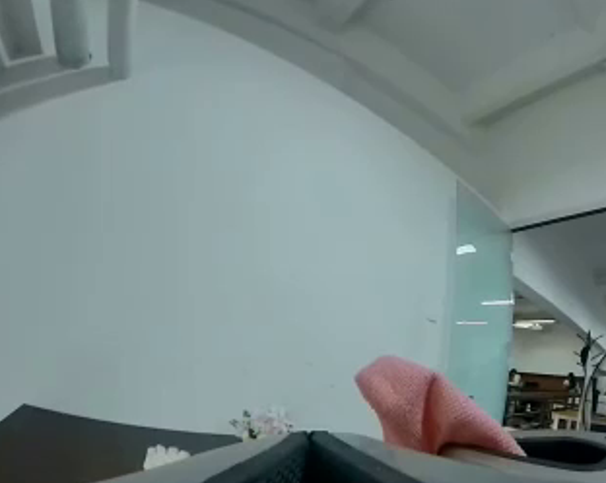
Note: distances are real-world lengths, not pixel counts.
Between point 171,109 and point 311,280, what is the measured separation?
97.5 cm

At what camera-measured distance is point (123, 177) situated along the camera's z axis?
1.039m

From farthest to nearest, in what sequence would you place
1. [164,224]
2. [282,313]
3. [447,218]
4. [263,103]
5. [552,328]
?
[552,328], [447,218], [263,103], [282,313], [164,224]

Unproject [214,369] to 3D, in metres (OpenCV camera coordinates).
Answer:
(-0.337, 0.473, 1.007)

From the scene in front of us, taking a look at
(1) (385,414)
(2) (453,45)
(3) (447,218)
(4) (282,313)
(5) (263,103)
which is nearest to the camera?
(1) (385,414)

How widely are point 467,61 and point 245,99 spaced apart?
225.3 centimetres

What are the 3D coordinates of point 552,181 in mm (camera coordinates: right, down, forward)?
(2298, -650, 2271)

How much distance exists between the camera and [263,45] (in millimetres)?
1650

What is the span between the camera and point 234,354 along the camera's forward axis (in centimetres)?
105.9

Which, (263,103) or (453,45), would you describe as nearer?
(263,103)

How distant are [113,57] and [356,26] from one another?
6.576 ft

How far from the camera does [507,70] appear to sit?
2.331 meters

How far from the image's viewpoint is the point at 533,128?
8.254 ft

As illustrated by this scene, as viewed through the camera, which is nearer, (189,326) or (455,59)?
(189,326)

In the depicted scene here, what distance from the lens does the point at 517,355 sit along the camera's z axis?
4.117 m

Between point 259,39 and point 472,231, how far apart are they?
2.015 meters

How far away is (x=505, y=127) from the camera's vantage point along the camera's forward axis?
274.3 centimetres

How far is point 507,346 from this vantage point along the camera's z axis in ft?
6.821

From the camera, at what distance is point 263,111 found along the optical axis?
4.682 feet

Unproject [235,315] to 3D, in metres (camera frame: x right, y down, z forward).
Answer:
(-0.264, 0.284, 1.107)

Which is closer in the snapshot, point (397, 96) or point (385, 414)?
point (385, 414)

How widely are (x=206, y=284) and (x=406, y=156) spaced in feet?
5.052

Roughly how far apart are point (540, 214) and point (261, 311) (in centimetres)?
265.4
